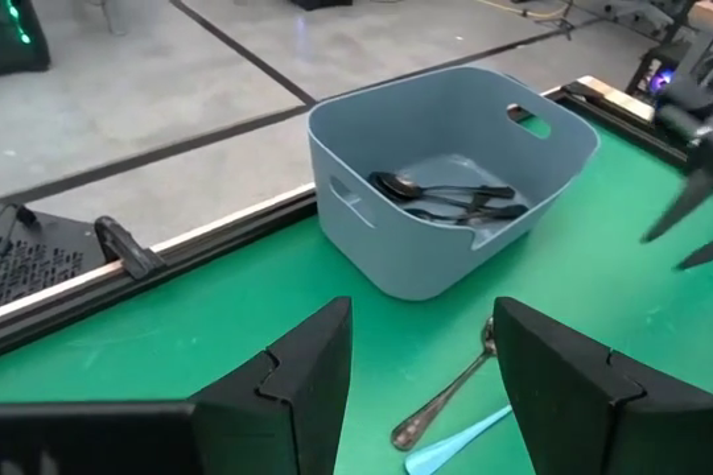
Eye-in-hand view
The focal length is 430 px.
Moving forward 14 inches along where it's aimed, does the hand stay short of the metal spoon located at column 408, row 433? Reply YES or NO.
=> NO.
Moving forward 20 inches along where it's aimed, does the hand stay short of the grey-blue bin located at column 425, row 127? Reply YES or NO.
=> NO.
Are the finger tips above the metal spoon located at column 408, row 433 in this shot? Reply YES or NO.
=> YES.
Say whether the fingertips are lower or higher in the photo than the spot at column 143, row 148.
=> Lower.
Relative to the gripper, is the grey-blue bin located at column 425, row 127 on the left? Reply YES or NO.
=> NO.
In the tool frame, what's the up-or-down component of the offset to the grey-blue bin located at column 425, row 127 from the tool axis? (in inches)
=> Up: 0.4 inches.
